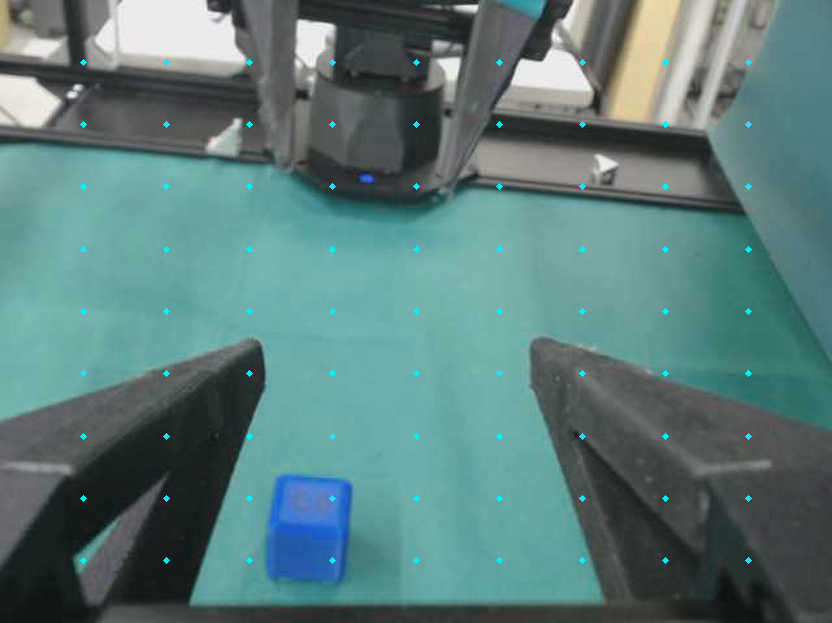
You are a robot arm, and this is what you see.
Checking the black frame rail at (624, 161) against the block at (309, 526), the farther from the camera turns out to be the black frame rail.
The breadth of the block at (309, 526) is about 4 cm.
